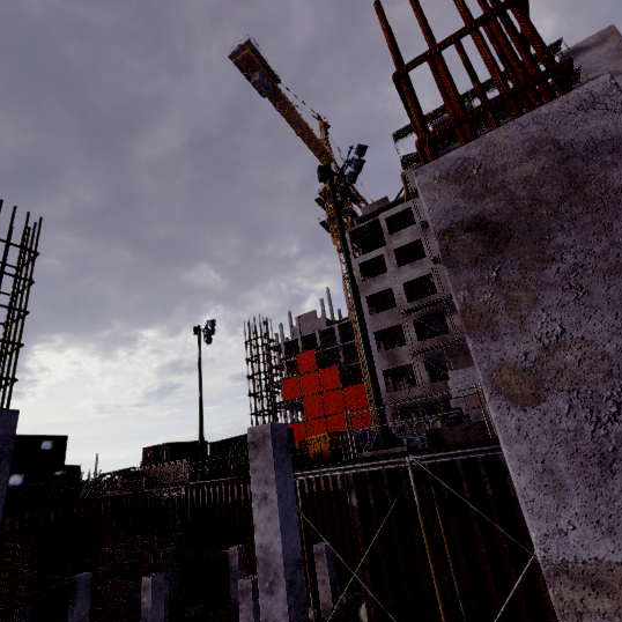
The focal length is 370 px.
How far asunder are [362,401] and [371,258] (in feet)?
91.6

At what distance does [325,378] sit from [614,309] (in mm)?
63884

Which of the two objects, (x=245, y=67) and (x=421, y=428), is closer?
(x=421, y=428)

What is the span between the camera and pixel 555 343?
3.36 feet

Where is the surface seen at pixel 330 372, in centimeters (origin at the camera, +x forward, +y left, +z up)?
(6361, -318, -1071)

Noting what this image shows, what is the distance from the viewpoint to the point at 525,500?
3.15 feet

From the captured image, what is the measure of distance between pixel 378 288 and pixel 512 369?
3818cm

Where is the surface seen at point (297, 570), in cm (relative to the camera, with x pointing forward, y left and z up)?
(665, 25, -471)

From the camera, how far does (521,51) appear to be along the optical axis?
154cm

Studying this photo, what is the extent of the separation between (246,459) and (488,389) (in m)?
25.0

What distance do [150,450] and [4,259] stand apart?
4840 cm

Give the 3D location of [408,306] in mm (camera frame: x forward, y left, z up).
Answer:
(36433, -9444, 341)

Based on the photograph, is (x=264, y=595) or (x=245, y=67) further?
(x=245, y=67)

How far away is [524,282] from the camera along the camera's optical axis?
110 centimetres

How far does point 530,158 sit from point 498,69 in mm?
473

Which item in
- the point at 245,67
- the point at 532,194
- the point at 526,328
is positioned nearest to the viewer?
the point at 526,328

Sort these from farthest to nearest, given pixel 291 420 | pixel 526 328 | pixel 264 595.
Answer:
pixel 291 420
pixel 264 595
pixel 526 328

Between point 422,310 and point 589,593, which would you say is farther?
point 422,310

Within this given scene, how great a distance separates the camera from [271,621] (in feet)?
20.5

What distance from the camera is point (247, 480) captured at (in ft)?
71.4

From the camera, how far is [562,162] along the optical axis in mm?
1142

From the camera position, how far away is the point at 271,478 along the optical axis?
275 inches

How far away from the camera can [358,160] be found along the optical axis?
14258 mm
